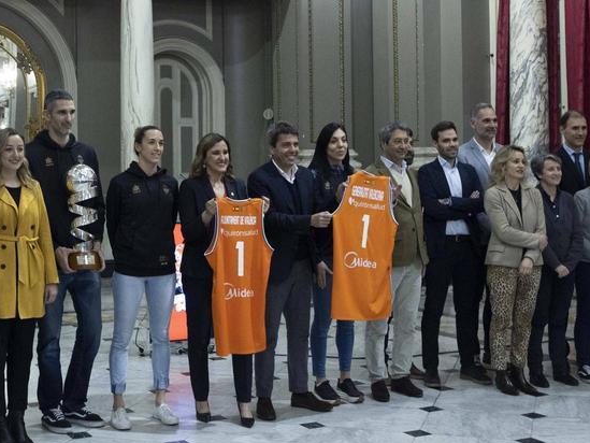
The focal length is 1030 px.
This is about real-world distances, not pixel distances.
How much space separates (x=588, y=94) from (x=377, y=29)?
272 cm

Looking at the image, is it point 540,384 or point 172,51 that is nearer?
point 540,384

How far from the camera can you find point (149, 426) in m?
5.43

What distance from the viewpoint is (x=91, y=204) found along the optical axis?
5254 millimetres

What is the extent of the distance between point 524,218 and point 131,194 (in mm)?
2315

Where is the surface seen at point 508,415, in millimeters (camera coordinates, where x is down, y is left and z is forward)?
(1044, -1147, 5739)

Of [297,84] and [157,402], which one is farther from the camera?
[297,84]

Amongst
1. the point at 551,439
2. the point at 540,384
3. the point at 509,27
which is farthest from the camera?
the point at 509,27

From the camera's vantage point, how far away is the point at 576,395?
6.20m

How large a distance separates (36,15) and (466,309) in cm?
665

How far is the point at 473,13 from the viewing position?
10501 millimetres

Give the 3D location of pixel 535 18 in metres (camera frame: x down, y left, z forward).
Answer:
(-1.91, -2.26, 9.84)

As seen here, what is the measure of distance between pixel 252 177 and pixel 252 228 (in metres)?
0.33

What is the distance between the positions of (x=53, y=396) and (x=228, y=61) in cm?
742

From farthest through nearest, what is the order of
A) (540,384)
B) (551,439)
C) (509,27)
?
1. (509,27)
2. (540,384)
3. (551,439)

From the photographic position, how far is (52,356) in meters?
5.23

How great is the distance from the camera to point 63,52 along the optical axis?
444 inches

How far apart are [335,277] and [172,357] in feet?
6.65

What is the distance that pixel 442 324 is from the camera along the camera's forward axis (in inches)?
348

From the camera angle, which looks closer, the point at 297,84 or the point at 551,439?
the point at 551,439

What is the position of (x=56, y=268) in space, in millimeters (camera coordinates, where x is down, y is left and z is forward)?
(232, 1176, 5007)

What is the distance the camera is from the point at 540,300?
6.28 meters

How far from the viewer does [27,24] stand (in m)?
11.1
